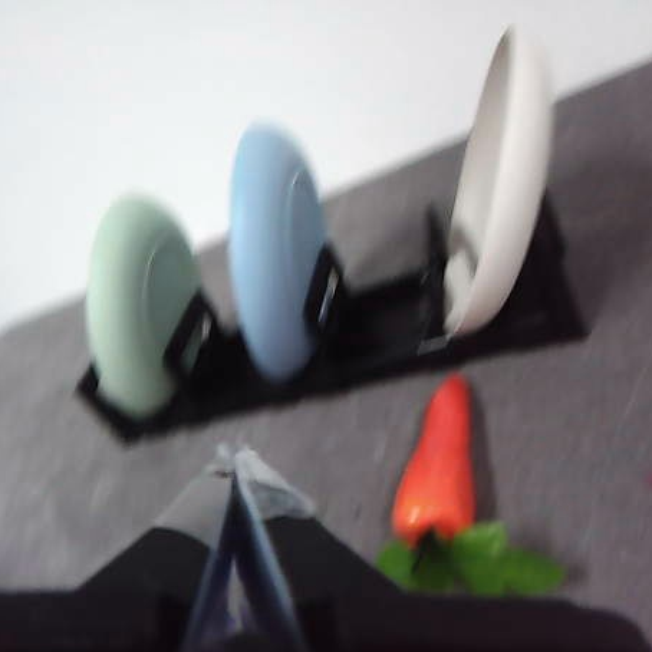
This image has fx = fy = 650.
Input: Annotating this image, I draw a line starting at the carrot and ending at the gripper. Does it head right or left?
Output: Left
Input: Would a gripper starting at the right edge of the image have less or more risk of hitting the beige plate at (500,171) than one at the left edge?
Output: More
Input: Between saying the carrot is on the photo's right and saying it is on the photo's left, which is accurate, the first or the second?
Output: The first
